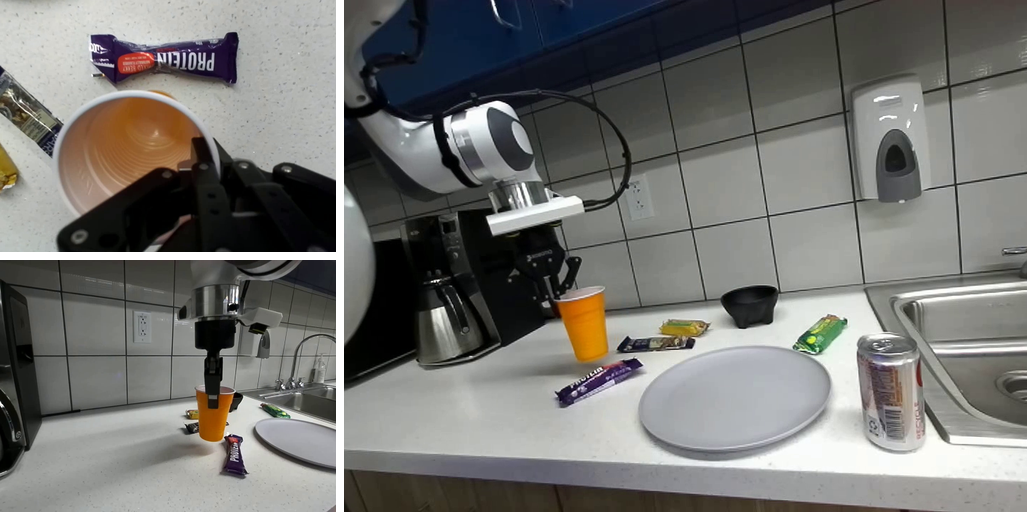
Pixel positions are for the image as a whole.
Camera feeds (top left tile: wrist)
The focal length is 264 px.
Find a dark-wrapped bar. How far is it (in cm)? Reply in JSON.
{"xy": [22, 106], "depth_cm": 28.6}
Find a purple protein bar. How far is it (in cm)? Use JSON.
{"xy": [177, 64], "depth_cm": 25.1}
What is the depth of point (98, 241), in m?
0.08
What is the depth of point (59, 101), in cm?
29.7
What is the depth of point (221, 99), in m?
0.29
